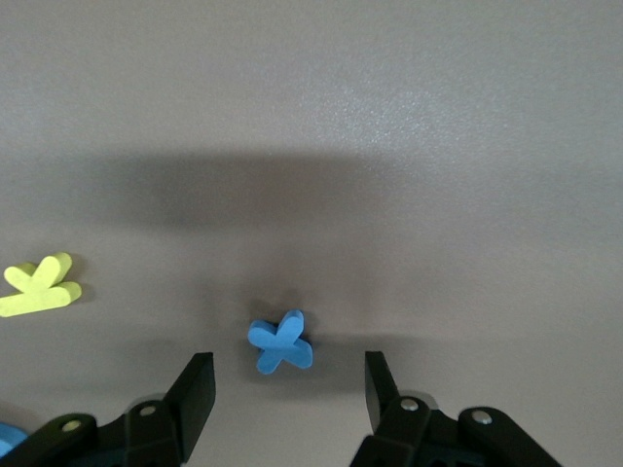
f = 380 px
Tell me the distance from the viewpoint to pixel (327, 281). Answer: 158 millimetres.
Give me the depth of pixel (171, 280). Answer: 159 millimetres.
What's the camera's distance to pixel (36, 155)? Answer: 149 millimetres.
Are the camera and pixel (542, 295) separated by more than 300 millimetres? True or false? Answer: False.
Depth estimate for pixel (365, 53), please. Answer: 140 millimetres.
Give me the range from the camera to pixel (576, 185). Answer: 148 millimetres.
